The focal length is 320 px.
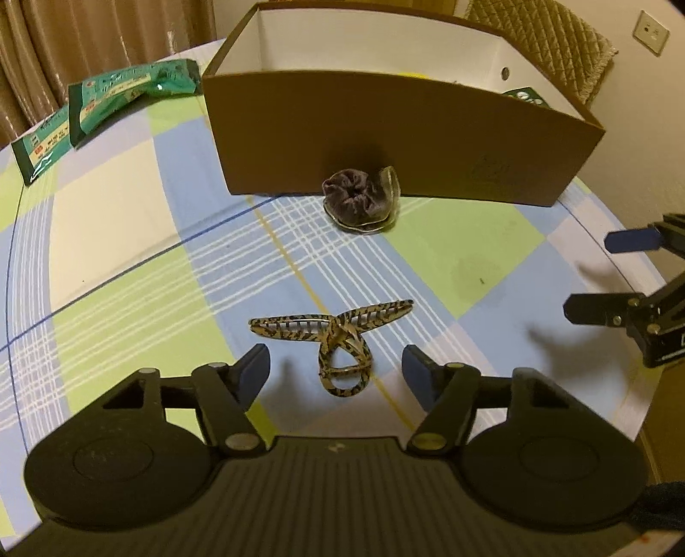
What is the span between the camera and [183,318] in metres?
0.201

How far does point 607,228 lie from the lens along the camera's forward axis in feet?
0.936

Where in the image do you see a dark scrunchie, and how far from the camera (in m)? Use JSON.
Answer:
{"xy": [360, 199], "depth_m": 0.227}

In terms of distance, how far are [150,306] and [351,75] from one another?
208 mm

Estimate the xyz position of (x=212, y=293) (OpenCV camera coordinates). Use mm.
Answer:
(-89, 14, 213)

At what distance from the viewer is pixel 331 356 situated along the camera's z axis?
19.6 cm

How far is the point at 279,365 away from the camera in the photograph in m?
0.191

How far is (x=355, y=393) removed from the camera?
0.186 meters

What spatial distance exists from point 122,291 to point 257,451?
0.699ft

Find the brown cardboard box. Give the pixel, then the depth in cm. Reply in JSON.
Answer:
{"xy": [398, 142], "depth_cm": 21.6}

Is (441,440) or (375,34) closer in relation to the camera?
(441,440)

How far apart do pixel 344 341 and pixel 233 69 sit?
23.2 centimetres

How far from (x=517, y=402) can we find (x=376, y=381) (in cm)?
12.9

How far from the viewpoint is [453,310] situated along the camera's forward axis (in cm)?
22.0

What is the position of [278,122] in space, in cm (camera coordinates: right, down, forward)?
(-4.1, -10.2, 19.6)

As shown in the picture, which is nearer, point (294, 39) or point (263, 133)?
point (263, 133)

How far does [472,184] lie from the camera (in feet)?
0.843

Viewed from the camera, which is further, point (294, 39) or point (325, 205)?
point (294, 39)

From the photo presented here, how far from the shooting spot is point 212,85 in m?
0.164
